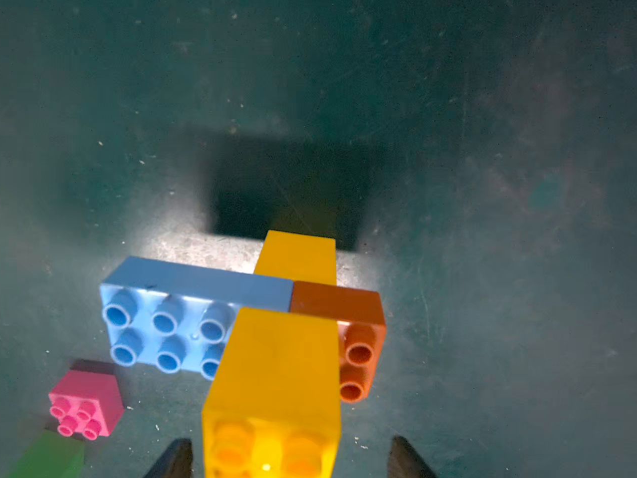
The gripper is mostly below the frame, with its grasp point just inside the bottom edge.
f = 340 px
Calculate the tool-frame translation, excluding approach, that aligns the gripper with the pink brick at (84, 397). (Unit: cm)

left 11.8cm and down 6.7cm

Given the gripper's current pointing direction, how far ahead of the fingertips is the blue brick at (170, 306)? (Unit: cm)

about 2.9cm

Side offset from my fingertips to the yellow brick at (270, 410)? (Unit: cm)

left 0.2cm

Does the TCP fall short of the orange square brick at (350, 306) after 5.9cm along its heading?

nope

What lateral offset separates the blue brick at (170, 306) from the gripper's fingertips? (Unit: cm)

left 3.5cm

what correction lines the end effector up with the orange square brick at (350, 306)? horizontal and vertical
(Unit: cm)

right 2.3cm and up 2.9cm

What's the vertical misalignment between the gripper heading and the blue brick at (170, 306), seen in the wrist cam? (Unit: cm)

up 3.0cm

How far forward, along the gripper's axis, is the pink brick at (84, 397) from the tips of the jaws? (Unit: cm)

about 8.5cm

